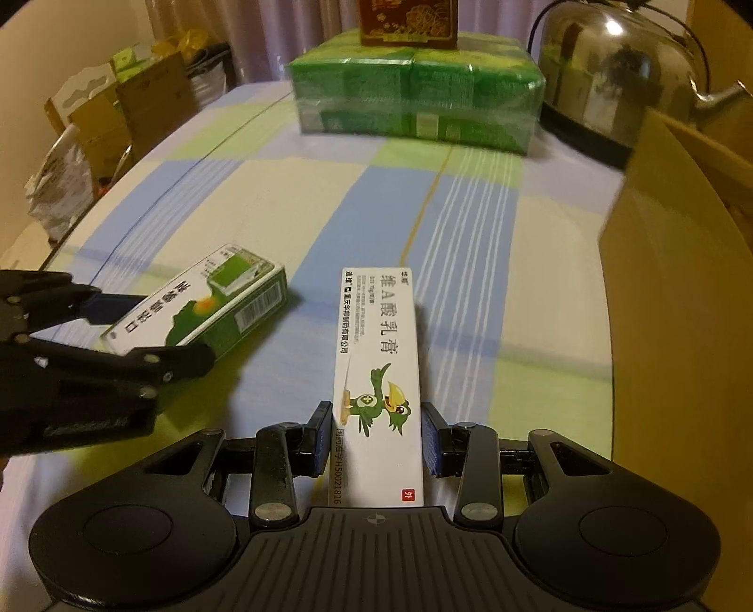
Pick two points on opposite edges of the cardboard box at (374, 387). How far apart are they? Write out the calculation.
True size ≈ 3.2 cm
Endpoints: (334, 388), (419, 386)
Size in the image = sqrt((419 - 334)^2 + (388 - 386)^2) = 85 px
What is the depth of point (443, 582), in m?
0.041
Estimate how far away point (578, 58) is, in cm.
25.5
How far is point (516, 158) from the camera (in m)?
0.313
